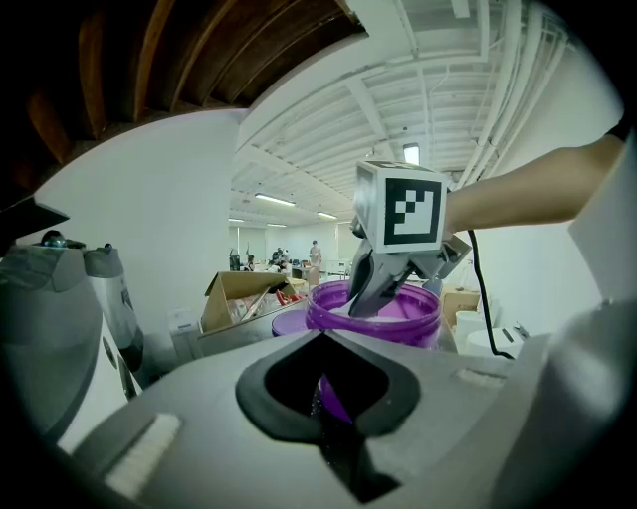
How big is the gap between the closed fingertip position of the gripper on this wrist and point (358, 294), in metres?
0.088

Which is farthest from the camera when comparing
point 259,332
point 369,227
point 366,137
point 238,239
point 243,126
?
point 238,239

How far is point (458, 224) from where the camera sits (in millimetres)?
128

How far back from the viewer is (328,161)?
233.8 cm

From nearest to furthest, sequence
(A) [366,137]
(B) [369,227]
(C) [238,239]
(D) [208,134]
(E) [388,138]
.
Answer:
(B) [369,227] < (D) [208,134] < (E) [388,138] < (A) [366,137] < (C) [238,239]

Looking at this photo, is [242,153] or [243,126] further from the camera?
[242,153]

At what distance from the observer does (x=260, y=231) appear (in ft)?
14.850

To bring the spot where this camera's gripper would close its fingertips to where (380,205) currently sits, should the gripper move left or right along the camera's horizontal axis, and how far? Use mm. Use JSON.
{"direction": "right", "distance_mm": 35}

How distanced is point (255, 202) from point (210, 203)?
3.008m

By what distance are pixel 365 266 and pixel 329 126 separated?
6.900 ft

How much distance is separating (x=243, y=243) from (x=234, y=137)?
3587 millimetres

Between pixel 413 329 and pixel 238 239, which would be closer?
pixel 413 329

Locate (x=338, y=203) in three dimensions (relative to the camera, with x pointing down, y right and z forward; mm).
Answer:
(-1548, 558, 4208)

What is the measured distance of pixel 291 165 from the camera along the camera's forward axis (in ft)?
8.085

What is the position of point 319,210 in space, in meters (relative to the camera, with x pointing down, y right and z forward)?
(-1.426, 0.008, 4.513)

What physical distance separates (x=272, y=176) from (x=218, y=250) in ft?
7.501

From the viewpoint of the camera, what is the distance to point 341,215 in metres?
4.695

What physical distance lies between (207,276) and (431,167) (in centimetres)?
355.2

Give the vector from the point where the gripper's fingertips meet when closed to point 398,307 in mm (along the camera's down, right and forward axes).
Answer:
(30, 119, 109)

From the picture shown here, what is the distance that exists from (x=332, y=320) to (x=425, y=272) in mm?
97

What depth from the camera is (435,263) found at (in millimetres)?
120

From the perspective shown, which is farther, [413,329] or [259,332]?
[259,332]

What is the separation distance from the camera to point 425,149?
1536mm

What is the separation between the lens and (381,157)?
203.5cm

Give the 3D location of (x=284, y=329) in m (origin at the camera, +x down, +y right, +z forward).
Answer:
(0.191, -0.092, 0.361)

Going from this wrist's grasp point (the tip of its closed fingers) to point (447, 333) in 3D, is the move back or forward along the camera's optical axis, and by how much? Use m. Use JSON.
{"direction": "forward", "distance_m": 0.188}

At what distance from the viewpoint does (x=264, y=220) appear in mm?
4290
